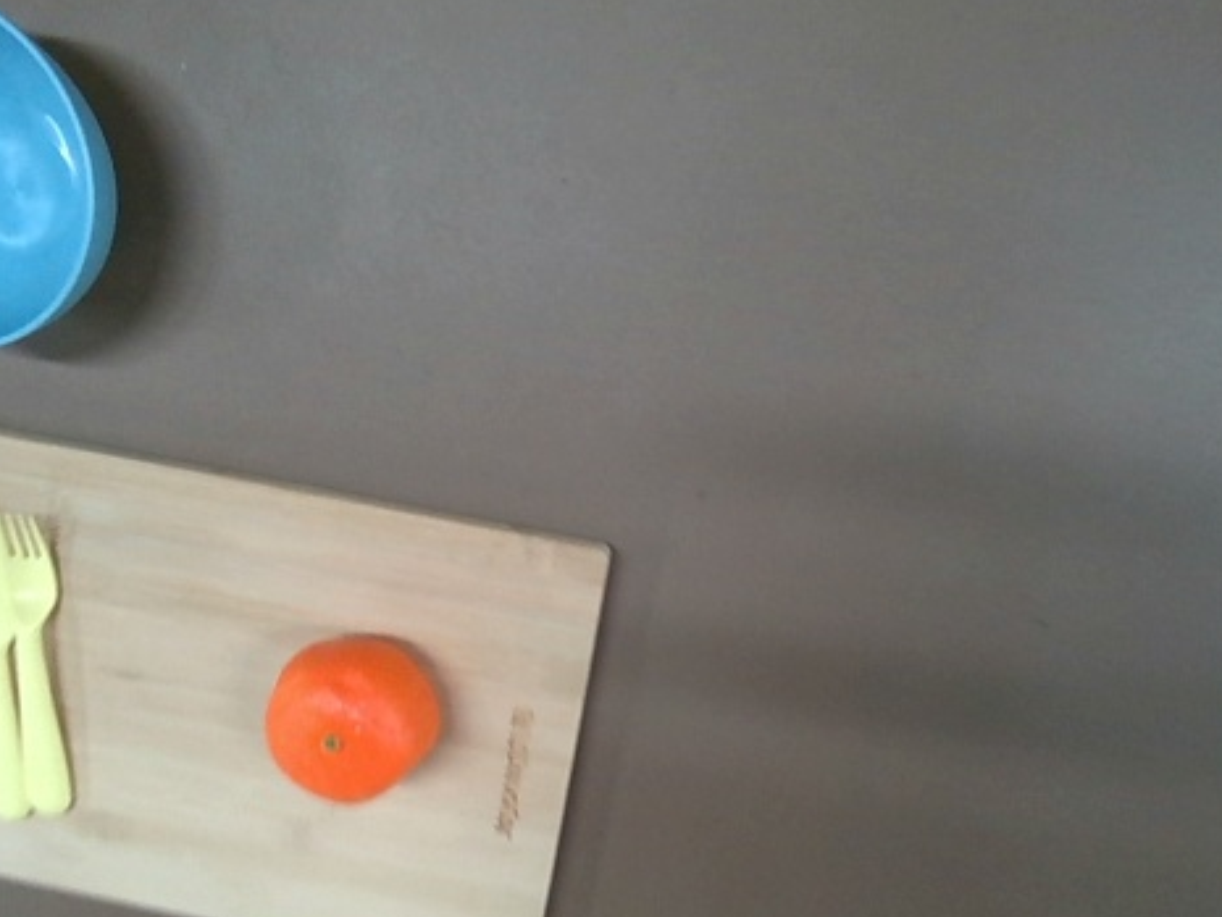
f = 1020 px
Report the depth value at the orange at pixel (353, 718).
Its depth is about 17.1 in.

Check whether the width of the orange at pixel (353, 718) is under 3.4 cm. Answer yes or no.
No.

